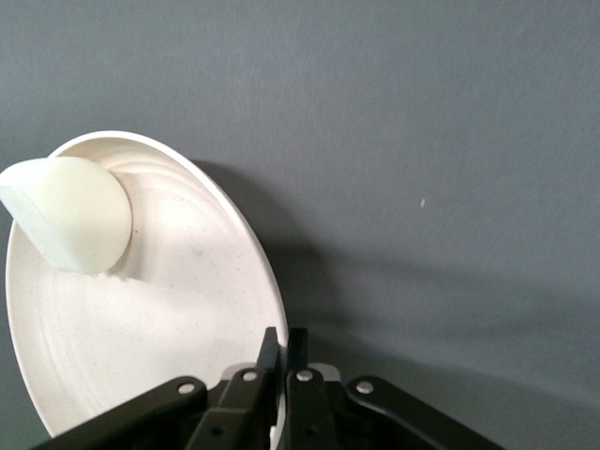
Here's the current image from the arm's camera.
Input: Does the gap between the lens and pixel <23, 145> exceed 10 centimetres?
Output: yes
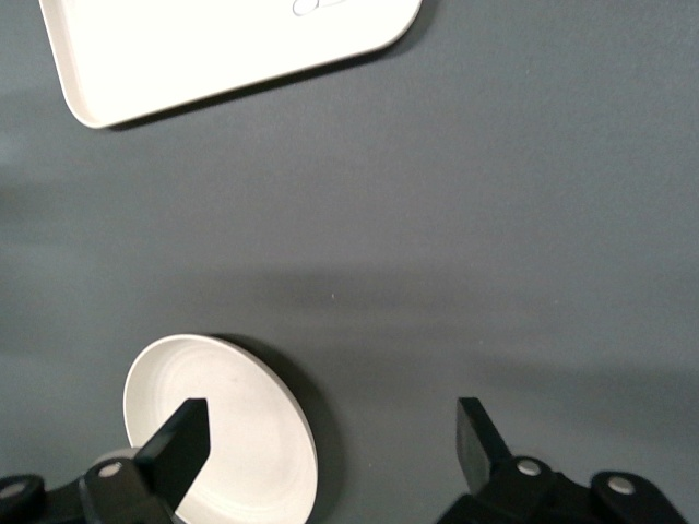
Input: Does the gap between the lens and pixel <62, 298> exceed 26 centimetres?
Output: yes
